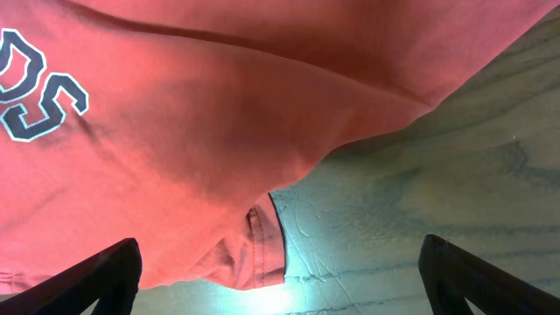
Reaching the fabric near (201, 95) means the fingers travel 0.045 m left, 0.034 m up and 0.095 m forward.
